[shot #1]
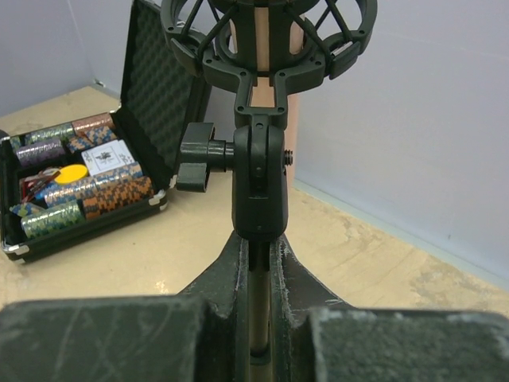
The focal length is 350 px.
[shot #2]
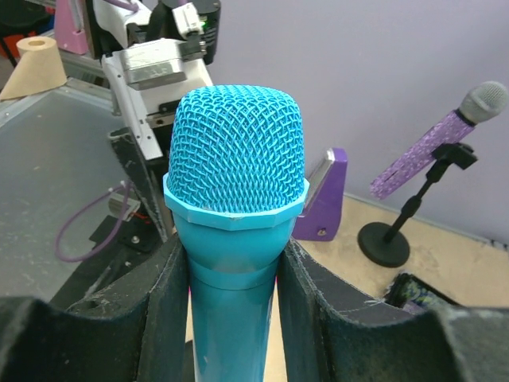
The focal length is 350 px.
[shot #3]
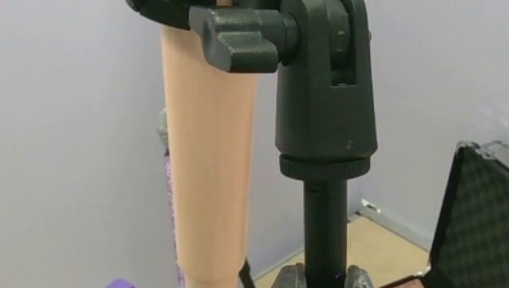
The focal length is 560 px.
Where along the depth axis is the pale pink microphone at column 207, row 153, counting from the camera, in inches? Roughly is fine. 8in
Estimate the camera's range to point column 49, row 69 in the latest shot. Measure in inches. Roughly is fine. 32in
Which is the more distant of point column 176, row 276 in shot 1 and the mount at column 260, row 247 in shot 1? point column 176, row 276 in shot 1
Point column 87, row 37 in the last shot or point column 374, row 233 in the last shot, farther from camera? point column 374, row 233 in the last shot
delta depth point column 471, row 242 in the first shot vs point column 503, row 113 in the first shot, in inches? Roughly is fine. 4in
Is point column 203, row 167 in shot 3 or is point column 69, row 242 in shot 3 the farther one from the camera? point column 69, row 242 in shot 3
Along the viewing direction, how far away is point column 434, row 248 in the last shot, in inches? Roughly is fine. 31in
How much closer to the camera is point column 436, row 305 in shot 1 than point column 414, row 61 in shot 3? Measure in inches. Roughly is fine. 17in
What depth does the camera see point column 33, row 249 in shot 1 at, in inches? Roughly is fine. 17in
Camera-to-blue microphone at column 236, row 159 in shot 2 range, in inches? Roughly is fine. 4in
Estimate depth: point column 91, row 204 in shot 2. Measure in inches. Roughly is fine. 27in
